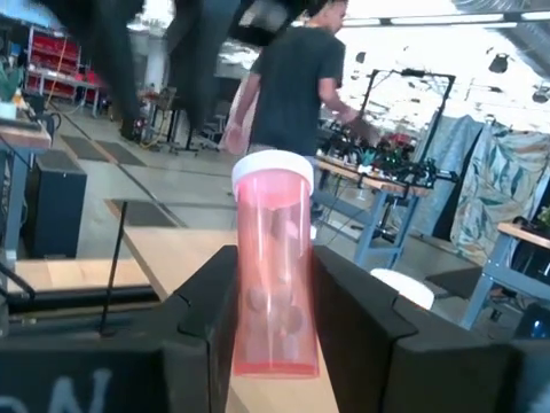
Input: Guess how far the spot at pixel (222, 242) is from the lens. (in feet) Answer in a sentence.
Output: I'd estimate 1.5 feet.
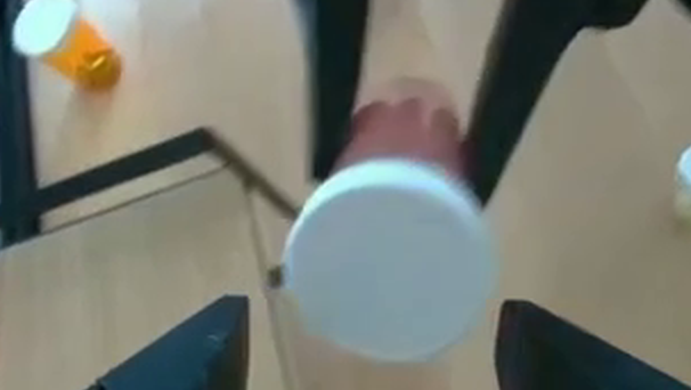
Input: Guess how far the spot at pixel (267, 322) is from the lens. (in feet) Answer in a sentence.
Output: I'd estimate 0.9 feet.
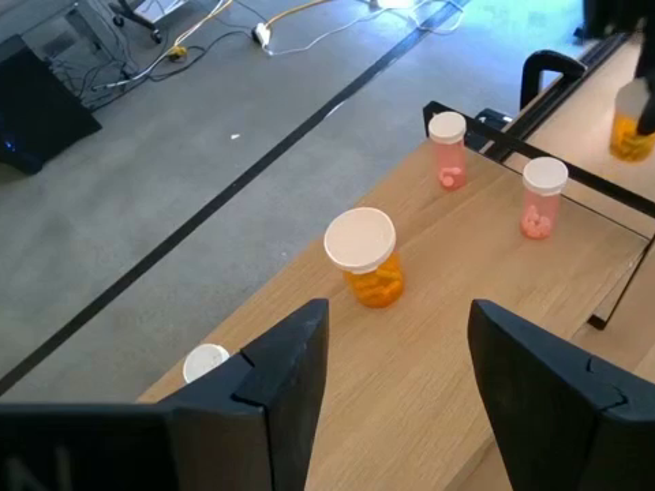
Input: Guess how far the spot at pixel (650, 48) is from the lens. (in feet) Answer in a sentence.
Output: I'd estimate 1.0 feet.
